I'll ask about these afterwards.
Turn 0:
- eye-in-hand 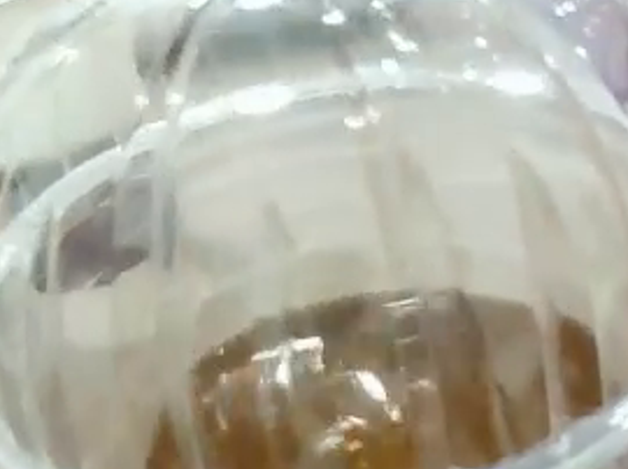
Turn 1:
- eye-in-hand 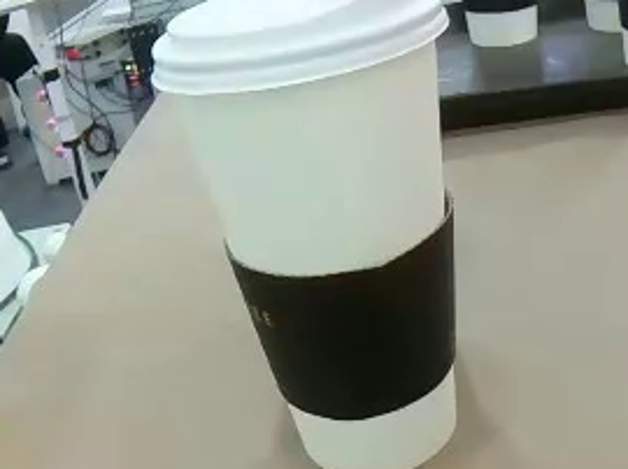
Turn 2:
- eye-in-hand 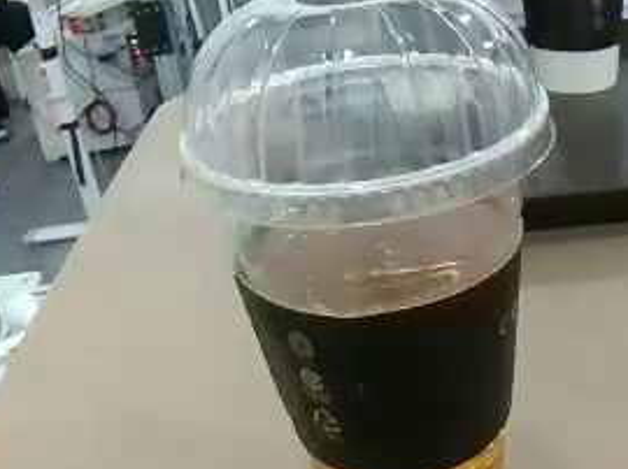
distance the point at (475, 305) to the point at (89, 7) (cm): 279.4
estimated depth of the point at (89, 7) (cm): 275.1
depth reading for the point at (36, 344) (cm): 41.9
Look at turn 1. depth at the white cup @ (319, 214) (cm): 23.9
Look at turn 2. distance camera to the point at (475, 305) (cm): 19.9
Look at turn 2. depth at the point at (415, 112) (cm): 17.5
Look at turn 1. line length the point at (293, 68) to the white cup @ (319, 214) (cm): 4.6
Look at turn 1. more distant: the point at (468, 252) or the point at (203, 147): point at (468, 252)
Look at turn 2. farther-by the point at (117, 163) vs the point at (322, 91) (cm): 283.9
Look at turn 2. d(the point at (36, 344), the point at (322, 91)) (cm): 29.5
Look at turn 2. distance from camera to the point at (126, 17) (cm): 286.5
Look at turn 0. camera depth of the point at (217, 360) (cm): 7.8
